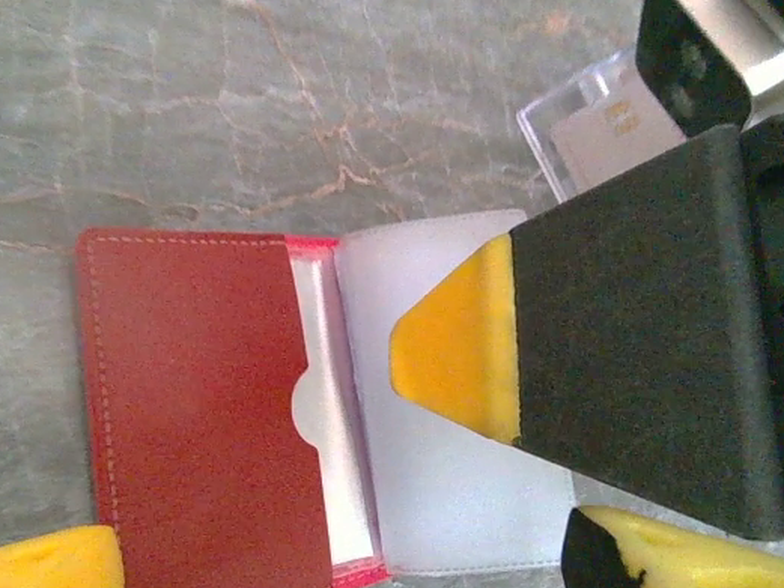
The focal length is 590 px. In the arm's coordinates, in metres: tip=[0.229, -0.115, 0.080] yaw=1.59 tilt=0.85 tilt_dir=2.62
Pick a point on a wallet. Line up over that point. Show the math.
Wallet: at (268, 480)
Spot straight below the gripper: (213, 515)
Error right in the picture: about 0.014 m
Error up in the picture: about 0.009 m
Picture right, in the arm's axes = (cos(yaw), sin(yaw)) = (cos(1.59), sin(1.59)) = (-0.019, 1.000)
Picture up, in the arm's axes = (-sin(yaw), cos(yaw)) = (-1.000, -0.019)
Move = error right * picture right + error up * picture up = 0.014 * (-0.019, 1.000) + 0.009 * (-1.000, -0.019) = (-0.009, 0.014) m
Target = tip + move = (0.229, -0.115) + (-0.009, 0.014) = (0.220, -0.101) m
Distance to move = sqrt((-0.009)^2 + 0.014^2) = 0.017 m
Already lined up (within 0.02 m)? 0.017 < 0.02, so yes
